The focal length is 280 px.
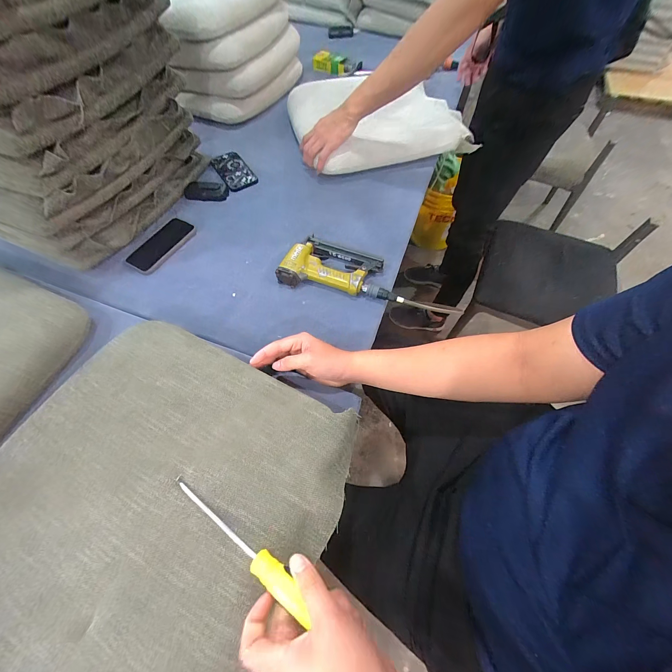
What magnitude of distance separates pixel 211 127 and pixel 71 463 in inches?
40.36

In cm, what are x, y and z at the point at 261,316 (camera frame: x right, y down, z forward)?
(-15.1, -3.9, 57.2)

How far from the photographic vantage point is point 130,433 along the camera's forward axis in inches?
15.43

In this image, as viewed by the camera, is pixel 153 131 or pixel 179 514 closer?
pixel 179 514

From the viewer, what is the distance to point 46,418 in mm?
408

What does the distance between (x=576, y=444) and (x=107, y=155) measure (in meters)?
0.870

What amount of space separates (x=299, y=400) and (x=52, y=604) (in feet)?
1.126

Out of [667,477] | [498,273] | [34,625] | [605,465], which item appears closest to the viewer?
[667,477]

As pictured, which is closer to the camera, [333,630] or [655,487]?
[655,487]

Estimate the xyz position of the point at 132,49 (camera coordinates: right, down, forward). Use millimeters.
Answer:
(-395, -555, 551)

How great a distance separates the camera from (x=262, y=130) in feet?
3.021

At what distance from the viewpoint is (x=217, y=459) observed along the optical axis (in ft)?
1.234

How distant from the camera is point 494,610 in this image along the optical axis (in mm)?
314

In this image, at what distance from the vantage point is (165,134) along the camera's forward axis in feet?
2.172

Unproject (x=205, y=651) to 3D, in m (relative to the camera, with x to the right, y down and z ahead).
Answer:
(-0.134, 0.324, 0.292)

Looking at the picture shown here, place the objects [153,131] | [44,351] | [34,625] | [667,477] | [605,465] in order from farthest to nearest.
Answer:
[153,131]
[44,351]
[34,625]
[605,465]
[667,477]

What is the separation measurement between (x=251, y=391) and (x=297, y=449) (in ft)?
0.361

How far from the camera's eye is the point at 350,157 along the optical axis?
0.735 m

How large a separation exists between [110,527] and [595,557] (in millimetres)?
491

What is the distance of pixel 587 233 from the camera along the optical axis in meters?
1.905

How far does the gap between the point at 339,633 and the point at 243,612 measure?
0.123 m

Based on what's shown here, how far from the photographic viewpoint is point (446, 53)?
0.549 m
